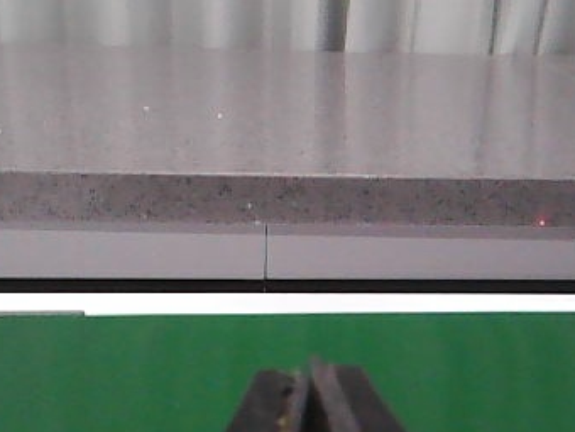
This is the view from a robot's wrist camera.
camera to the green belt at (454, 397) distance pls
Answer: 38.0 cm
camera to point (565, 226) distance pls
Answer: 63.1 cm
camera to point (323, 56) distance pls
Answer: 112.7 cm
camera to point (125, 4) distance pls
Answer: 109.6 cm
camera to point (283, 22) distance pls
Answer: 111.4 cm
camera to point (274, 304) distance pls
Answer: 63.1 cm
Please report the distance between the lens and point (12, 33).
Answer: 109.1 cm
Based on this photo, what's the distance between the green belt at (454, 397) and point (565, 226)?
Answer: 29.6 cm
